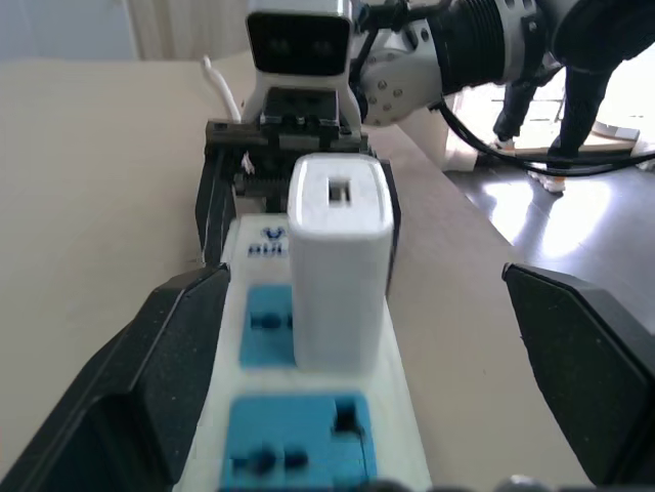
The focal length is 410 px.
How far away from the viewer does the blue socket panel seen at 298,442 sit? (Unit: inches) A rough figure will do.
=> 4 in
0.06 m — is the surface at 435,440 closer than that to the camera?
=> Nope
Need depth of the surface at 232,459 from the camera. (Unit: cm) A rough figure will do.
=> 9 cm
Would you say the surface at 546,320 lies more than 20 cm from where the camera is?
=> Nope
